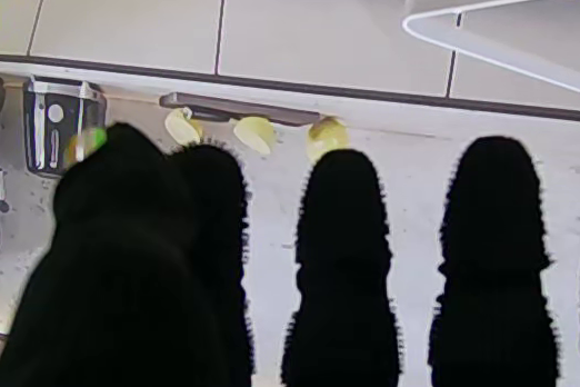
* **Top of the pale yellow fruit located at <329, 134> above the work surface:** 14.9cm
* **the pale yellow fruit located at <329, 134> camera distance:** 58.1cm
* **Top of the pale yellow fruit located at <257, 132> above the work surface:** 15.1cm
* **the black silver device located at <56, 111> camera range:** 65.5cm
